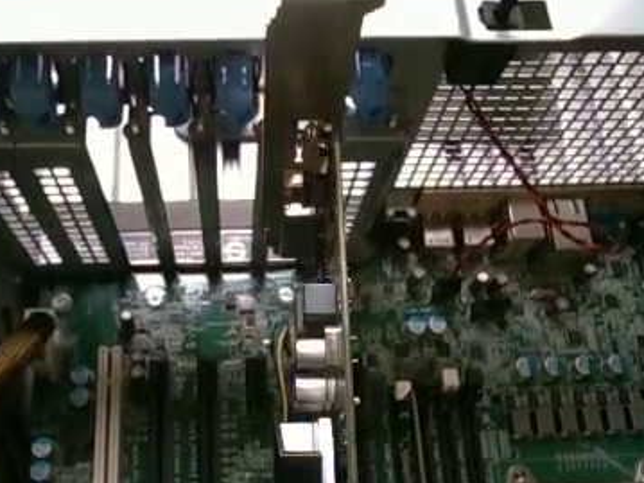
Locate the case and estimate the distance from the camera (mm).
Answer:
(72, 20), 182 mm

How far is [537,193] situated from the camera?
31.2cm

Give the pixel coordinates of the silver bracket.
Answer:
[316, 56]

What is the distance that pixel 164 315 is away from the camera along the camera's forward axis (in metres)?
0.306

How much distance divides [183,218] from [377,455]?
0.126 m

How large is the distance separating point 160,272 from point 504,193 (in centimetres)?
15.5

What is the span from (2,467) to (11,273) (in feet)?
0.261

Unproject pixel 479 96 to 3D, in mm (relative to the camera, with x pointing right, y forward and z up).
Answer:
(53, 247, 49)

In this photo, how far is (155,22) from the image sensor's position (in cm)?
18.5

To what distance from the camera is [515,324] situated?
32.4 cm

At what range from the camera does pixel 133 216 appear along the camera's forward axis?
0.265m

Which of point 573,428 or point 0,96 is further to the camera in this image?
point 573,428

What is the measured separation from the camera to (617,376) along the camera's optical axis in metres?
0.318

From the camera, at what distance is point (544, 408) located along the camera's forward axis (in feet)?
0.998

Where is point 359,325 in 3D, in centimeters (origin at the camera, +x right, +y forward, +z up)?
(1.6, 31.5, -3.8)

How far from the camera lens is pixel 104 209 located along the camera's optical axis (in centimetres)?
25.6

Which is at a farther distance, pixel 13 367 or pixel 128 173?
pixel 128 173

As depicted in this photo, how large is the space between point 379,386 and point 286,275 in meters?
0.065

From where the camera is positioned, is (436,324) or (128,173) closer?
(436,324)
